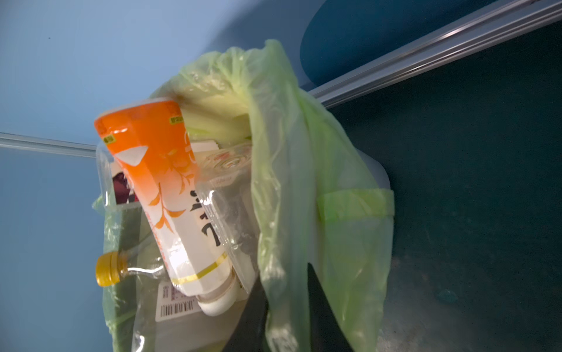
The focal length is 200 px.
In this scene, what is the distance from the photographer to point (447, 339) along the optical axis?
0.258 meters

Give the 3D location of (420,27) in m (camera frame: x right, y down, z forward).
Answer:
(0.178, -0.163, 0.255)

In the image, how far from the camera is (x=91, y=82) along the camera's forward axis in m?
0.353

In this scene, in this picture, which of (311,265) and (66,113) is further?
(66,113)

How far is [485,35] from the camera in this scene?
8.26 inches

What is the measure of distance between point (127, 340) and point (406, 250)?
0.353 metres

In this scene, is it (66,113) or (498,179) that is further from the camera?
(66,113)

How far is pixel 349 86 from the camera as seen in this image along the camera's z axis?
31.1cm

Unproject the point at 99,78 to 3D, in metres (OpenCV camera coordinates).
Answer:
(-0.318, -0.135, 0.342)

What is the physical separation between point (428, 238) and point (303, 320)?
29.5 cm

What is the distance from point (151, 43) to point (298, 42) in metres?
0.205

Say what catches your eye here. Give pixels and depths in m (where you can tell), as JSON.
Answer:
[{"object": "upturned orange bottle", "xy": [164, 188], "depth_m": 0.128}, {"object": "yellow-green bag", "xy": [303, 188]}, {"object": "yellow-capped bottle", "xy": [106, 271], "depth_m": 0.183}]

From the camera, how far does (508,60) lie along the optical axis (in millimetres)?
250

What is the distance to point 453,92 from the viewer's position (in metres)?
0.284

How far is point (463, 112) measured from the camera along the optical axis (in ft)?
0.900

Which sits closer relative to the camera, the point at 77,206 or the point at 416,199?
the point at 416,199

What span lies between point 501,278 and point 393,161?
0.581 feet

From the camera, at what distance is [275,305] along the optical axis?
0.239ft
